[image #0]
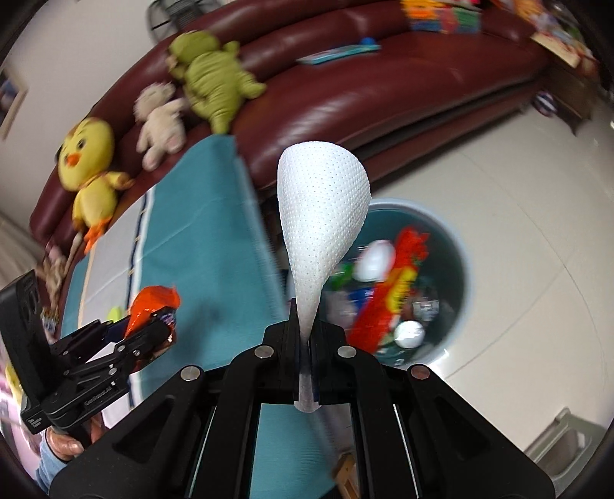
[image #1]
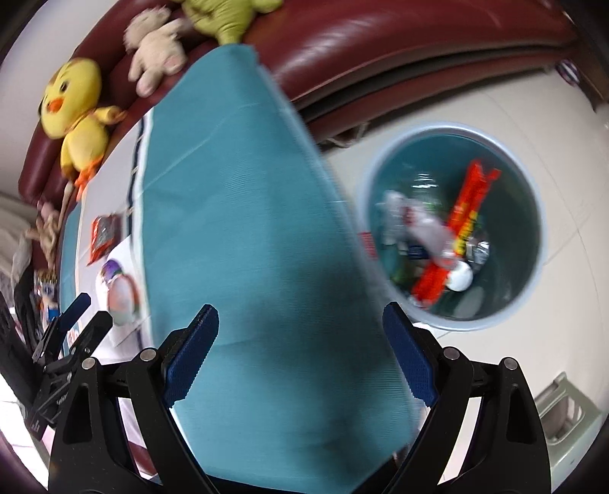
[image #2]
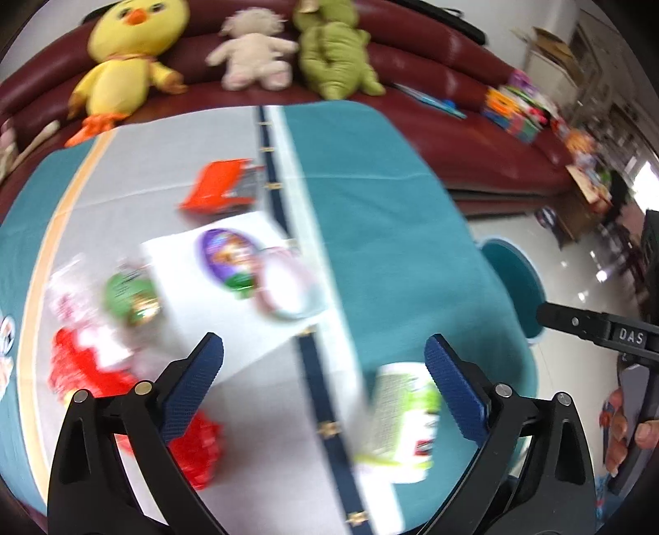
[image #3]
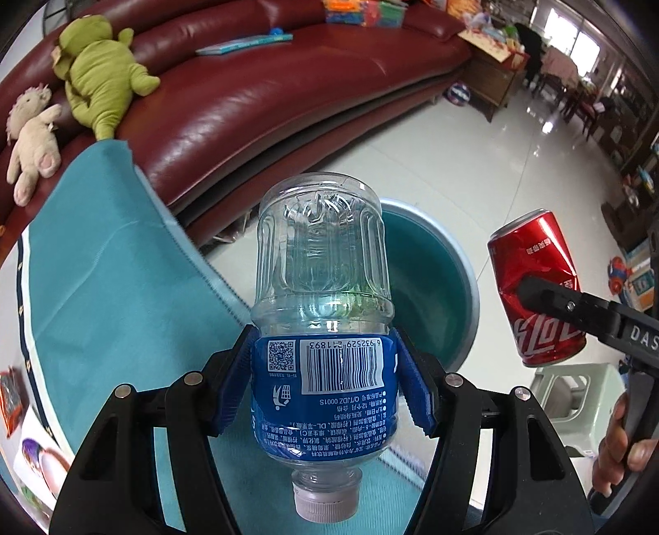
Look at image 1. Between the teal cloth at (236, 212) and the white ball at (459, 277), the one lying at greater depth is the white ball.
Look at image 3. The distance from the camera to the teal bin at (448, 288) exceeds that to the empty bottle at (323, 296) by 0.196 m.
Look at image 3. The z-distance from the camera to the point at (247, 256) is 0.726 m.
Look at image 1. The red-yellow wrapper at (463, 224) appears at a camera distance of 0.217 m.
